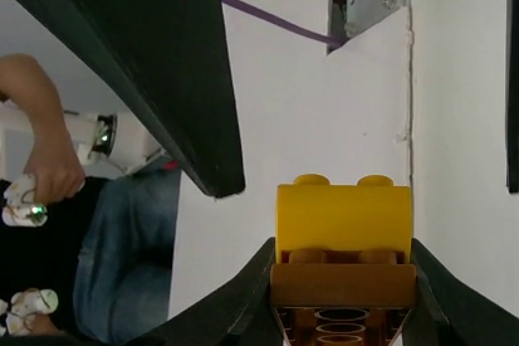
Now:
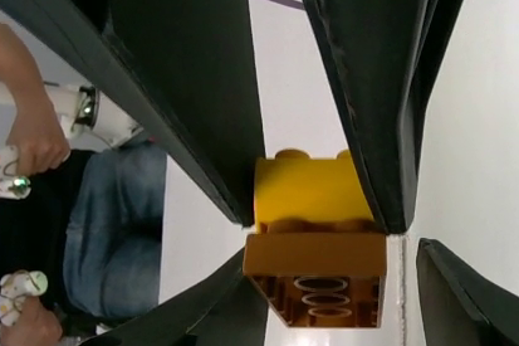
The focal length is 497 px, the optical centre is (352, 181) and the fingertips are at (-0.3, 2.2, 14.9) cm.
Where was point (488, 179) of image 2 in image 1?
[496, 203]
